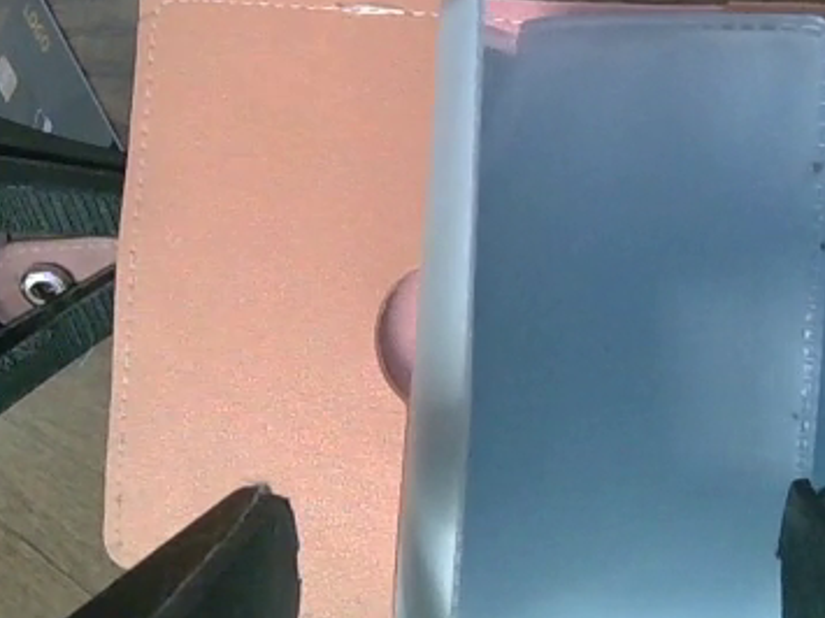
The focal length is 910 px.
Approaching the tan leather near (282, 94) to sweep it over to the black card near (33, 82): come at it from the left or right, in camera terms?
Right
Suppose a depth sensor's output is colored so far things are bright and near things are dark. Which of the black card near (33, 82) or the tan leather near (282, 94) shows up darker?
The tan leather
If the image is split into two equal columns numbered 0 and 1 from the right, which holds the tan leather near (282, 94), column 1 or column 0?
Column 1
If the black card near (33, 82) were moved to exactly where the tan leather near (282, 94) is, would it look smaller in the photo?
No
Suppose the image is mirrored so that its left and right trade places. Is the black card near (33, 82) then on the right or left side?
Right
